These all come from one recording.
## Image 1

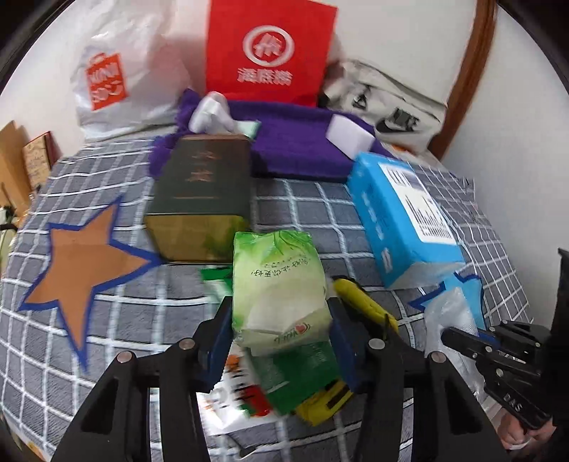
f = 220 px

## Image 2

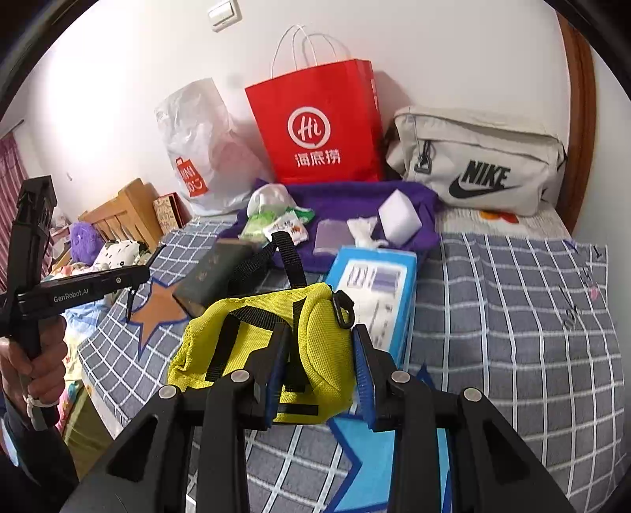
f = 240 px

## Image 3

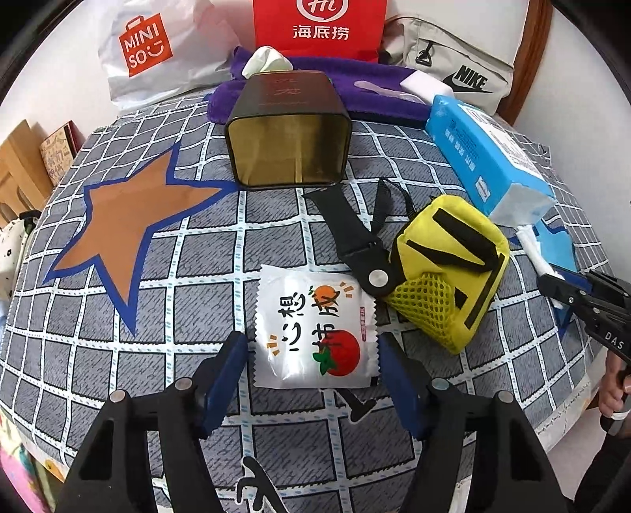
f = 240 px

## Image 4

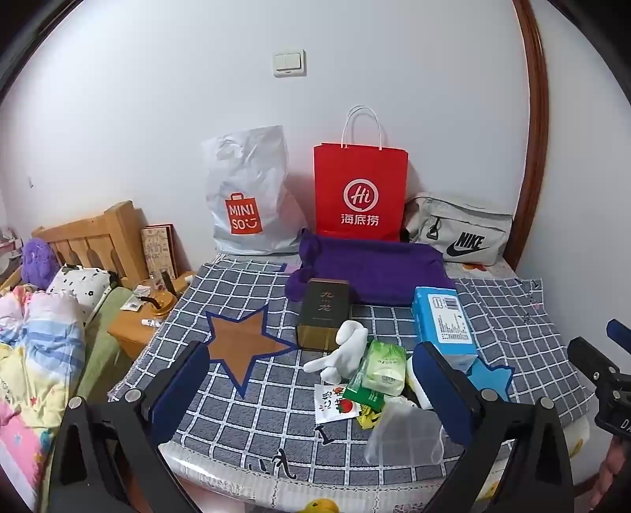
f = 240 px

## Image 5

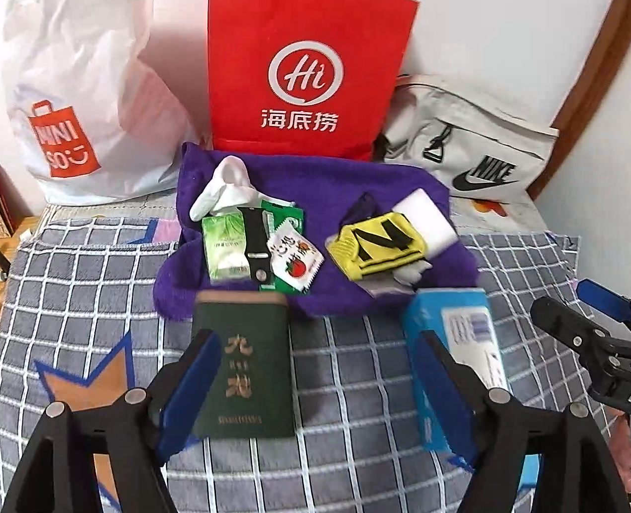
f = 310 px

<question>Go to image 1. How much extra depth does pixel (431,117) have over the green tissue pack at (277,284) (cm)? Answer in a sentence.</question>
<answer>Pixel (431,117) is farther by 26.4 centimeters.</answer>
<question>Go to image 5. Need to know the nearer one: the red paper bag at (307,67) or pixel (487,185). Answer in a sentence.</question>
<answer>The red paper bag at (307,67) is closer.</answer>
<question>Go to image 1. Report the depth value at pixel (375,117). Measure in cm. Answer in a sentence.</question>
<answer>It's about 37.6 centimeters away.</answer>
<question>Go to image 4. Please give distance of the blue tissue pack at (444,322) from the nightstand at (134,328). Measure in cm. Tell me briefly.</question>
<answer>Approximately 84.5 centimeters.</answer>
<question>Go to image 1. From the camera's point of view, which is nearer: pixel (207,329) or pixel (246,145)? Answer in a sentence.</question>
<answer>It looks like pixel (207,329) is nearer.</answer>
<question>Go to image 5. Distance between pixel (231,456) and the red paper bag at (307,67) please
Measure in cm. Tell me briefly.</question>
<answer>~39.8 centimeters</answer>
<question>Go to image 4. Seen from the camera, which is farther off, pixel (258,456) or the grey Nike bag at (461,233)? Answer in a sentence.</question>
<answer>The grey Nike bag at (461,233) is more distant.</answer>
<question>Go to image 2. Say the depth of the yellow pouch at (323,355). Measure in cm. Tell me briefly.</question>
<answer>Roughly 10.2 centimeters.</answer>
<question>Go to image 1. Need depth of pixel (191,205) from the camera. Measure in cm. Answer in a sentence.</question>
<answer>It's 13.5 centimeters away.</answer>
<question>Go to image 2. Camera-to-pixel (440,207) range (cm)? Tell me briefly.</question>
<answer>Depth: 39.4 centimeters.</answer>
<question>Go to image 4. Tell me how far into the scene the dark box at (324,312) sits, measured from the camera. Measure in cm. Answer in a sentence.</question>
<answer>It's roughly 37.4 centimeters from the lens.</answer>
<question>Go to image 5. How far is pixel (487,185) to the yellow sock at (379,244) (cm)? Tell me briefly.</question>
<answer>About 25.4 centimeters, straight-line.</answer>
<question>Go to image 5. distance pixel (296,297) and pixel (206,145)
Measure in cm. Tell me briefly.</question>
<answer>Around 26.0 centimeters, point to point.</answer>
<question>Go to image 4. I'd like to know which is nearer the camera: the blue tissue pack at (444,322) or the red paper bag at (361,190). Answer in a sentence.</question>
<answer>The blue tissue pack is closer to the camera.</answer>
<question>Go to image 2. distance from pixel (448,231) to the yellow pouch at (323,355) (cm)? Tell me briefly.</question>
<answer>Estimated: 33.2 centimeters.</answer>
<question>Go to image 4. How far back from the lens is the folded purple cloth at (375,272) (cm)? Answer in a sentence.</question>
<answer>The folded purple cloth at (375,272) sits about 55.7 centimeters away.</answer>
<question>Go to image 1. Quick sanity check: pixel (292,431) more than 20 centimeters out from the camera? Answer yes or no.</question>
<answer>no</answer>
